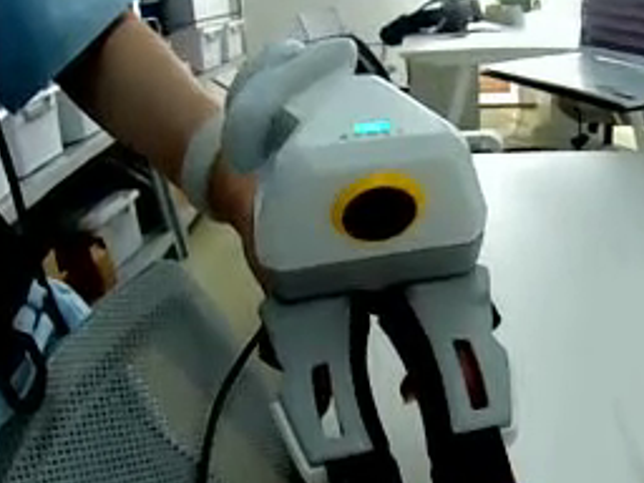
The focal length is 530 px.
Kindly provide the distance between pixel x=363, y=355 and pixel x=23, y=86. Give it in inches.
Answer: Approximately 9.8 in.
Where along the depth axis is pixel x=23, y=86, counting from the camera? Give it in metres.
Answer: Approximately 0.269 m.
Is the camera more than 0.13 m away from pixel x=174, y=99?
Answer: Yep.
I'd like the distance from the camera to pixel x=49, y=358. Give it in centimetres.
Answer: Approximately 23.8 cm.
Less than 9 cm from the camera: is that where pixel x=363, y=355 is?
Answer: Nope.
